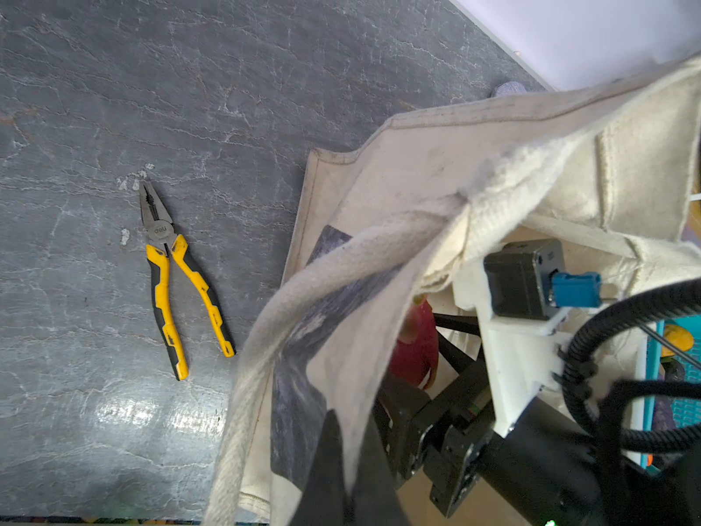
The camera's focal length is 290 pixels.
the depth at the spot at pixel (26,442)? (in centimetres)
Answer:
Relative to the camera, the spot at pixel (26,442) sits at a depth of 23.8cm.
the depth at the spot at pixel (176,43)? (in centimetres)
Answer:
Relative to the camera, the spot at pixel (176,43) sits at a depth of 29.4cm.
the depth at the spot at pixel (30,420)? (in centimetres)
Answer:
Relative to the camera, the spot at pixel (30,420) sits at a depth of 23.9cm.
